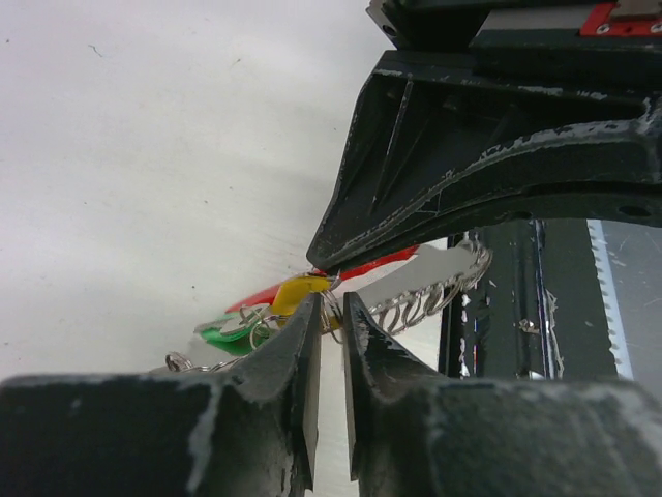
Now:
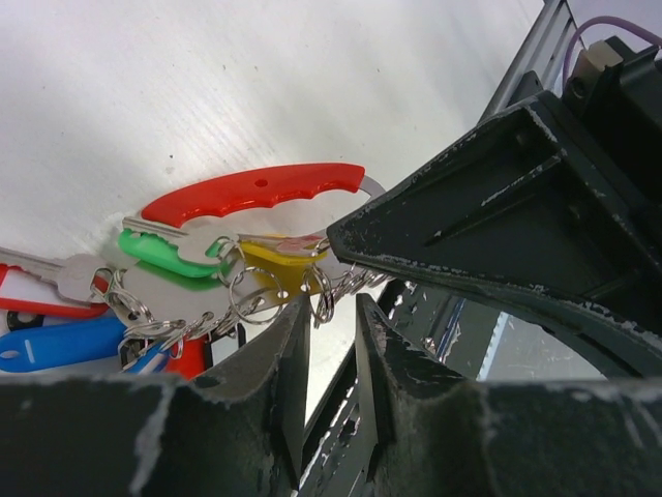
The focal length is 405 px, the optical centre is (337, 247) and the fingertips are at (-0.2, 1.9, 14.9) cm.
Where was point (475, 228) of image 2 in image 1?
[401, 175]
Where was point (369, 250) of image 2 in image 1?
[336, 247]
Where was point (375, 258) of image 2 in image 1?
[343, 249]
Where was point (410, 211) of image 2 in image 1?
[353, 200]
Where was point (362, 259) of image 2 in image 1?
[336, 258]
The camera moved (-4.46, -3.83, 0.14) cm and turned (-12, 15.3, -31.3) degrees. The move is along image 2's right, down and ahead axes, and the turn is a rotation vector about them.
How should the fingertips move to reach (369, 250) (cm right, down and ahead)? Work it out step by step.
Same point in image 1: (336, 247)
Lens distortion: small
Without the rotation = (336, 247) rotated by (12, -15.3, 31.3) degrees = (253, 132)
Parallax in y = 132 − 250 = -118 px
Pixels from centre = 132 − 247 = -115 px
Depth = (focal length × move down − pixels from centre × move ahead) ÷ parallax = (405 × (-3.83) − (-115) × 0.14) ÷ (-118) = (-1551.15 − (-16.1)) ÷ (-118) = -1535.05 ÷ (-118) = 13.0 cm
Right of the camera = (x − centre x) × depth ÷ focal length = (369 − 337) × 13.0 ÷ 405 = 1.0 cm
Down from the camera = (y − centre y) × depth ÷ focal length = (250 − 247) × 13.0 ÷ 405 = 0.1 cm
Offset = (right, down, depth) − fingertips = (1.0, 0.1, 13.0) − (-0.2, 1.9, 14.9) = (1.2, -1.8, -1.9) cm
Between the fingers? no
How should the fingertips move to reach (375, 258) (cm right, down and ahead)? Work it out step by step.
Same point in image 1: (343, 249)
Lens distortion: small
Without the rotation = (343, 249) rotated by (12, -15.3, 31.3) degrees = (258, 138)
Parallax in y = 138 − 258 = -120 px
Pixels from centre = 138 − 247 = -109 px
Depth = (focal length × move down − pixels from centre × move ahead) ÷ parallax = (405 × (-3.83) − (-109) × 0.14) ÷ (-120) = (-1551.15 − (-15.26)) ÷ (-120) = -1535.89 ÷ (-120) = 12.8 cm
Right of the camera = (x − centre x) × depth ÷ focal length = (375 − 337) × 12.8 ÷ 405 = 1.2 cm
Down from the camera = (y − centre y) × depth ÷ focal length = (258 − 247) × 12.8 ÷ 405 = 0.3 cm
Offset = (right, down, depth) − fingertips = (1.2, 0.3, 12.8) − (-0.2, 1.9, 14.9) = (1.4, -1.6, -2.1) cm
Between the fingers? no
